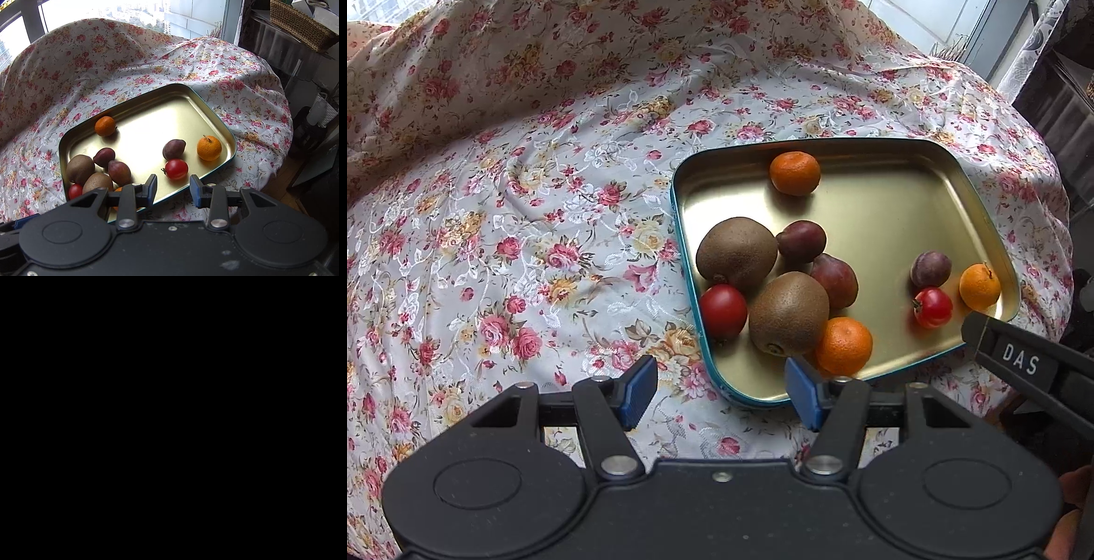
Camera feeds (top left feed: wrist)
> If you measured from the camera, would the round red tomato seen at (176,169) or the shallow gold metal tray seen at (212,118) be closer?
the round red tomato
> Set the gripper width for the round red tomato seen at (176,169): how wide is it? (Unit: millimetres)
about 36 millimetres
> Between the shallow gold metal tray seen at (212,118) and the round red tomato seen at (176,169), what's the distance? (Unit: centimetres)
about 12.6 centimetres
